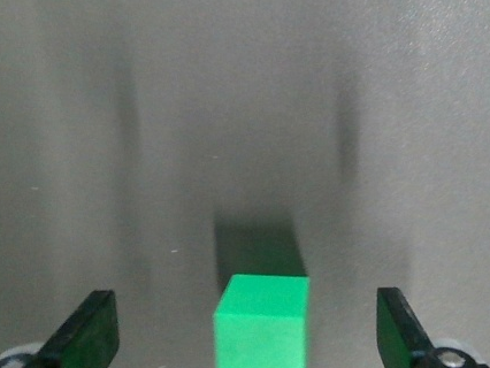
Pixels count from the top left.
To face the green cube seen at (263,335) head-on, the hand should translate 0.6 centimeters right and 1.1 centimeters down.
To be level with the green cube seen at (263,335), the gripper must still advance 0.8 centimeters.
